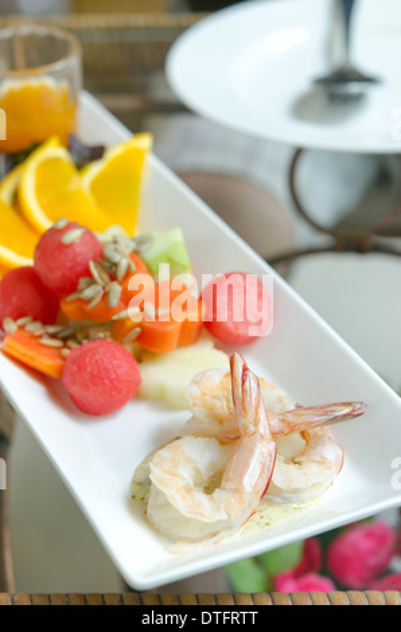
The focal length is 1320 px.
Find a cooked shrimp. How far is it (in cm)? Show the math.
Position in the image: (211, 461)
Edge pixels: (172, 535), (259, 385)
Size in pixels = √((259 - 172)² + (535 - 385)²) = 173 px
Real size ≈ 5.9 cm
Depth = focal length · real size / size in pixels = 1320 · 5.9 / 173 = 45.0 cm
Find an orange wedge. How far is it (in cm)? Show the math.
Position in the image: (119, 180)
Edge pixels: (111, 223), (133, 136)
Size in pixels = √((133 - 111)² + (223 - 136)²) = 90 px
Real size ≈ 4.3 cm
Depth = focal length · real size / size in pixels = 1320 · 4.3 / 90 = 63.1 cm
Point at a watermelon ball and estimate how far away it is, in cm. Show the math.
Position in the image: (101, 377)
Edge pixels: (62, 375), (140, 379)
Size in pixels = √((140 - 62)² + (379 - 375)²) = 78 px
Real size ≈ 3.0 cm
Depth = focal length · real size / size in pixels = 1320 · 3.0 / 78 = 50.8 cm
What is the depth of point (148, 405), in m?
0.517
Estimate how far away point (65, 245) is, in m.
0.534
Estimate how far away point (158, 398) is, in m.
0.518
